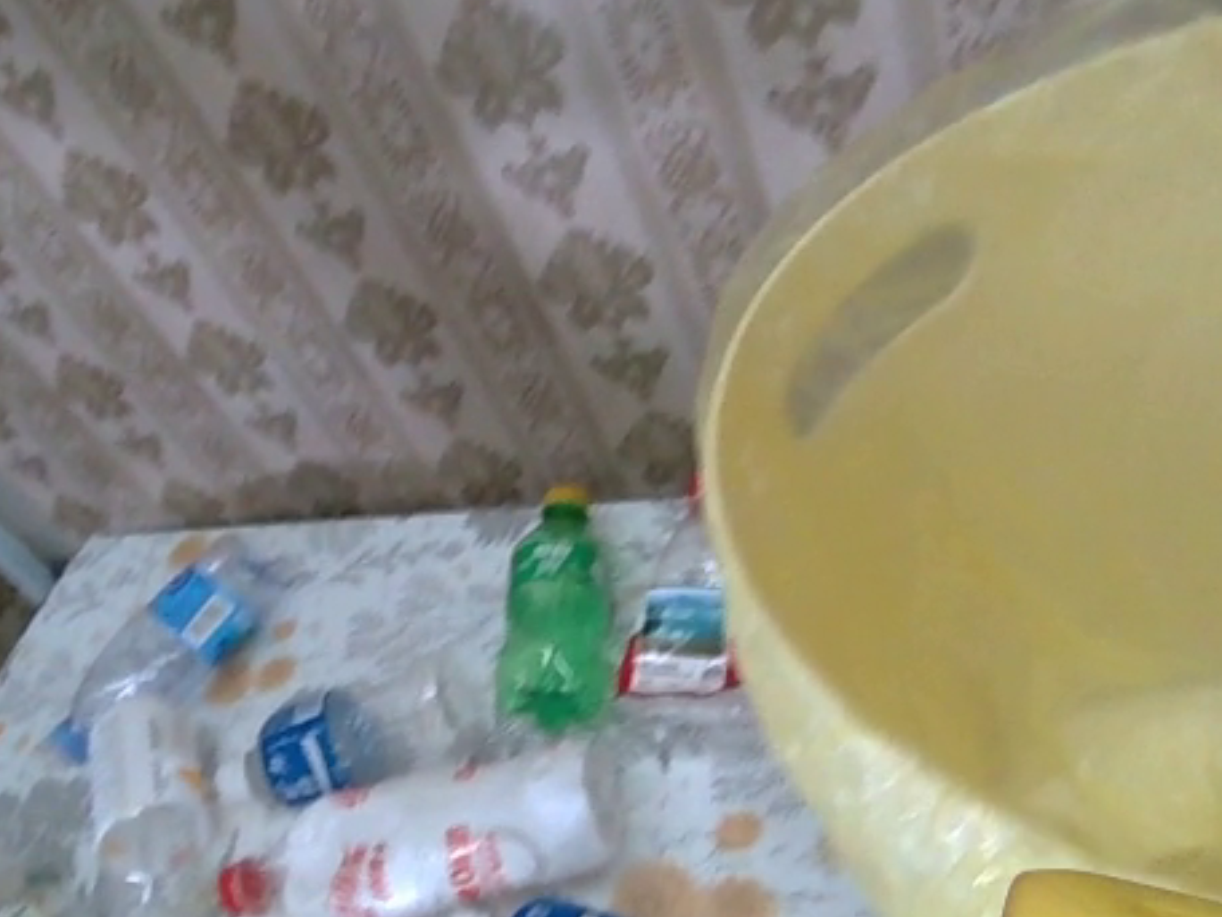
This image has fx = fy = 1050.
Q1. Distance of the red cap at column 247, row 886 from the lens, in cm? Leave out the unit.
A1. 59.5

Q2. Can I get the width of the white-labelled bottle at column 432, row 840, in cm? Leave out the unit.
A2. 7.3

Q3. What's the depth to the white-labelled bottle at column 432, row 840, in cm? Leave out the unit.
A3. 53.2

